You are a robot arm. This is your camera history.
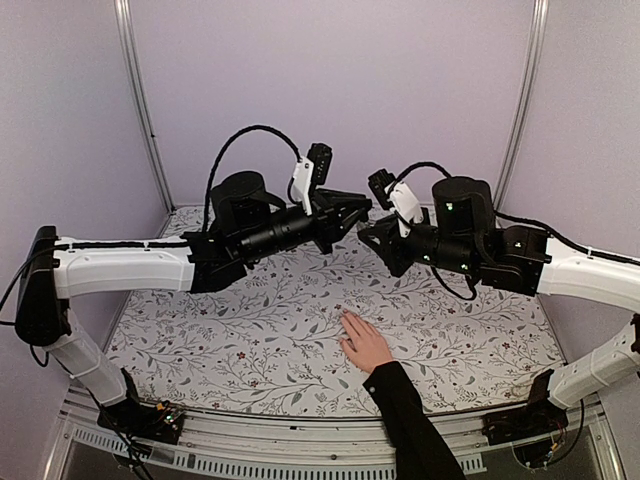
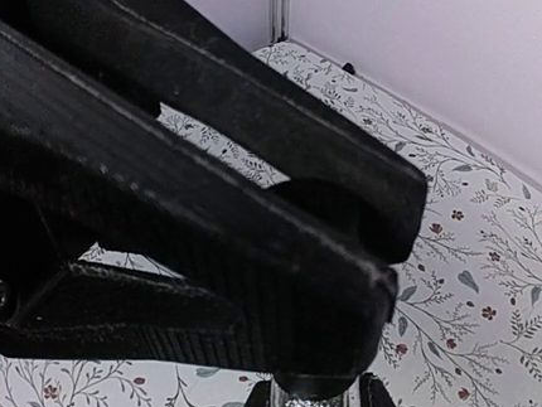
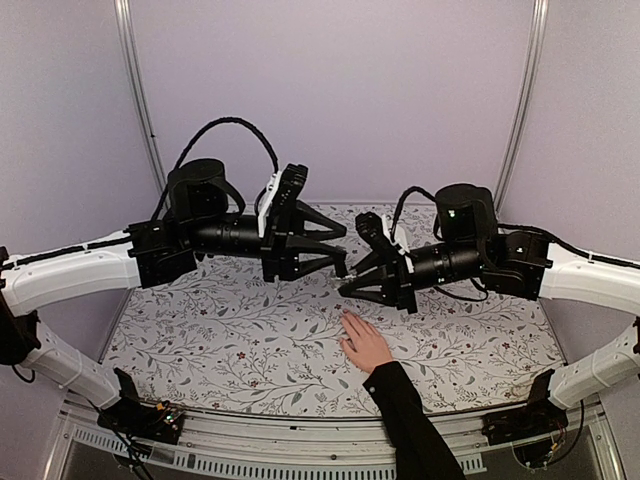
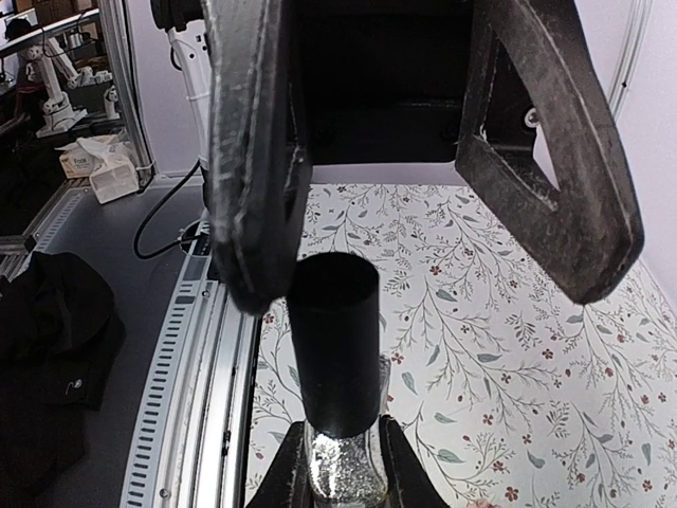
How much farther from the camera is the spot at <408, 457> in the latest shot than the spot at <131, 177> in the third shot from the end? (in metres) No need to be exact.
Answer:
0.02m
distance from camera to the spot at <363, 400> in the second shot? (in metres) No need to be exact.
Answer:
0.08m
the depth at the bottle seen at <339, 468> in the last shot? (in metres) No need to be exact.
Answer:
0.07m
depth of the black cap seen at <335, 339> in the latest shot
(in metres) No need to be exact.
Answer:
0.05m
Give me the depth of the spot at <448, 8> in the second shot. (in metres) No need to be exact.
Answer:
0.55m
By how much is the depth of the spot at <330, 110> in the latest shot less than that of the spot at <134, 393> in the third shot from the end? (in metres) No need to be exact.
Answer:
0.26m
